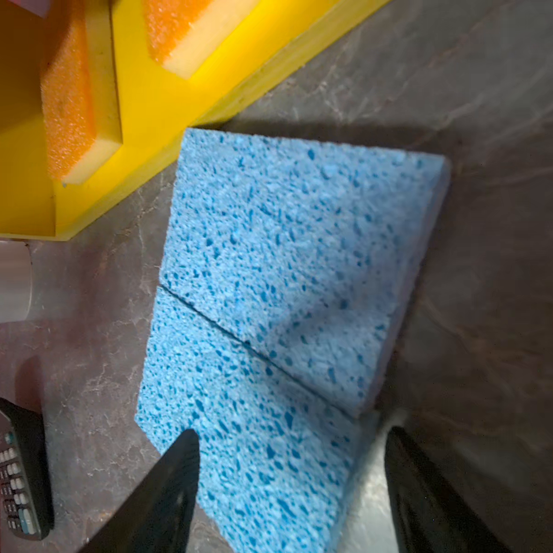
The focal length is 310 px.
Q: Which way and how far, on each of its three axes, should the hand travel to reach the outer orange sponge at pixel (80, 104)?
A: 12.0 cm left, then 8.6 cm up, then 14.3 cm forward
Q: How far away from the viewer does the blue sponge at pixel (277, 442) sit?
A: 11.4 cm
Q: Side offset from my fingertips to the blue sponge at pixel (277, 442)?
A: 0.3 cm left
